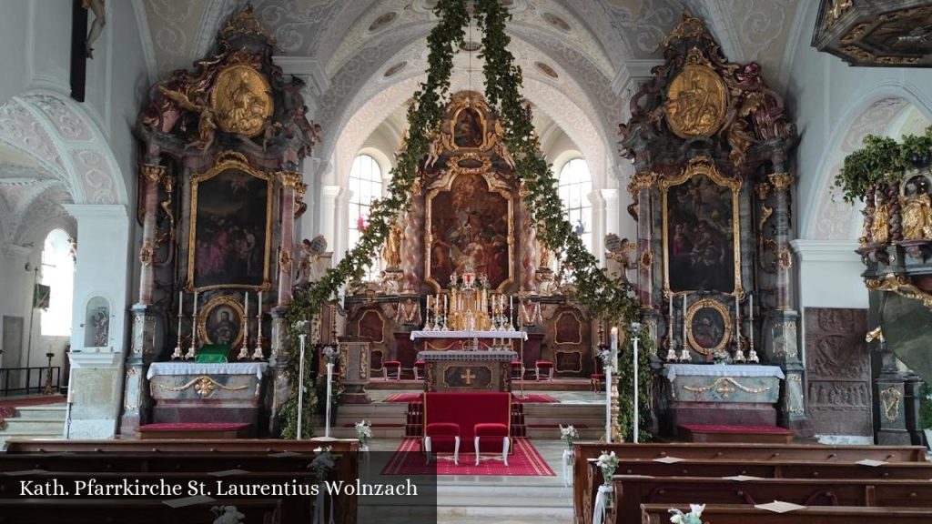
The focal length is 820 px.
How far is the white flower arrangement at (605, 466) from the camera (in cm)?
614.5
